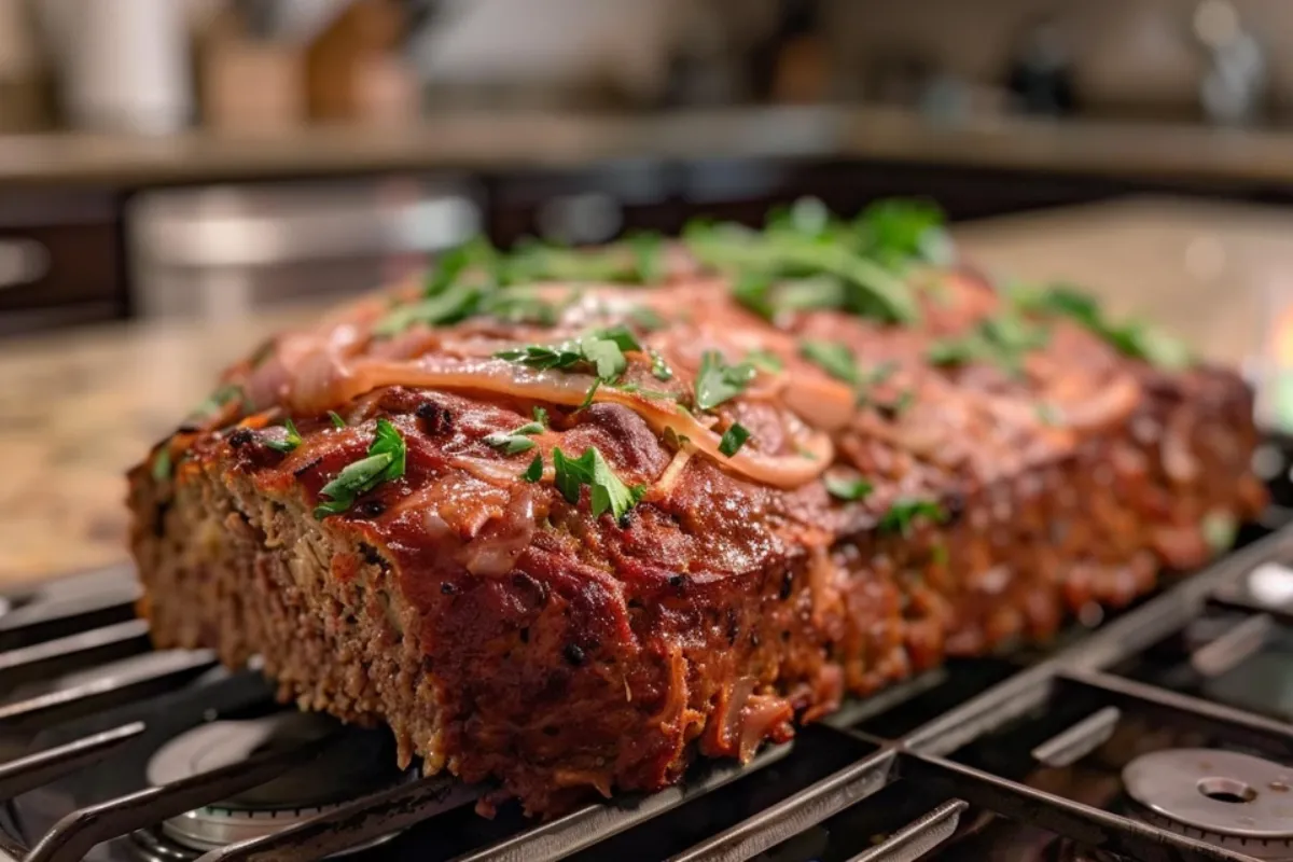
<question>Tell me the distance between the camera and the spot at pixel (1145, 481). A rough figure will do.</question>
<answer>~46 cm.</answer>
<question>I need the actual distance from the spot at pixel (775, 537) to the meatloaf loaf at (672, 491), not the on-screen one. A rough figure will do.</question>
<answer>~2 cm.</answer>
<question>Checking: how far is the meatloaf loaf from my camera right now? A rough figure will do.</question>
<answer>~36 cm.</answer>
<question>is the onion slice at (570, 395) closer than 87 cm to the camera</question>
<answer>Yes.</answer>
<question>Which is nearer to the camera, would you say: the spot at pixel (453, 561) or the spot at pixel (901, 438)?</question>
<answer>The spot at pixel (453, 561).</answer>
